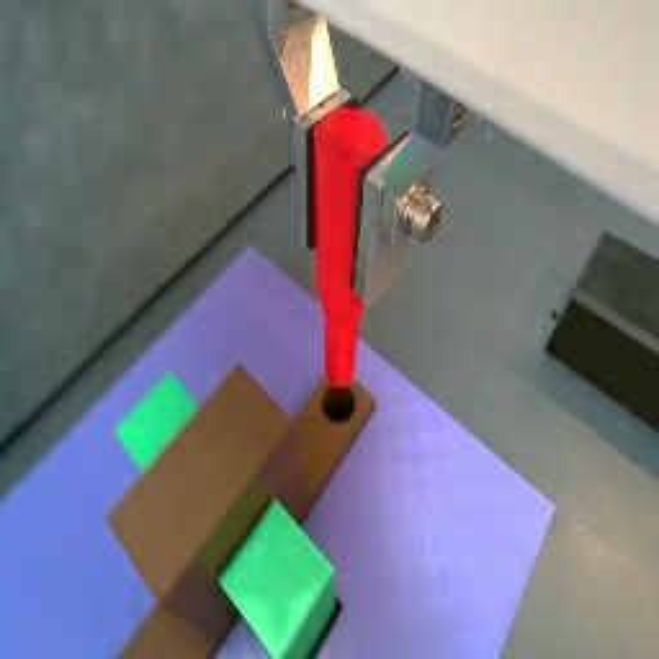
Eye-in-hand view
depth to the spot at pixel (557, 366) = 30.9 centimeters
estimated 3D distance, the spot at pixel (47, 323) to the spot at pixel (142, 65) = 17.7 centimeters
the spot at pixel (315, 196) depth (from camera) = 14.2 centimeters
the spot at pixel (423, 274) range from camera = 35.6 centimeters
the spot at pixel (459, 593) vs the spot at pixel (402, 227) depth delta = 7.0 centimeters
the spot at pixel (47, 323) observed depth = 30.2 centimeters
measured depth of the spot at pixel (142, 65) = 33.8 centimeters
